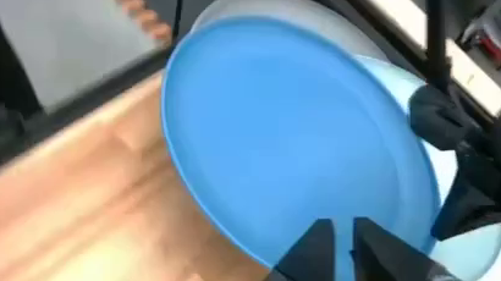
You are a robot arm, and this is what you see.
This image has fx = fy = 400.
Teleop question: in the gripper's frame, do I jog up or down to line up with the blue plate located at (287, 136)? In the gripper frame, pointing straight at the blue plate located at (287, 136) requires the gripper to move down.
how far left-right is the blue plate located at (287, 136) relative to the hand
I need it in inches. Taken left-right from the claw, the blue plate located at (287, 136) is located 0.8 inches left.
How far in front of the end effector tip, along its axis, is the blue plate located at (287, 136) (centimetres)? The forward distance from the fingertips along the gripper's pointing direction to the blue plate located at (287, 136) is 22.0 centimetres.
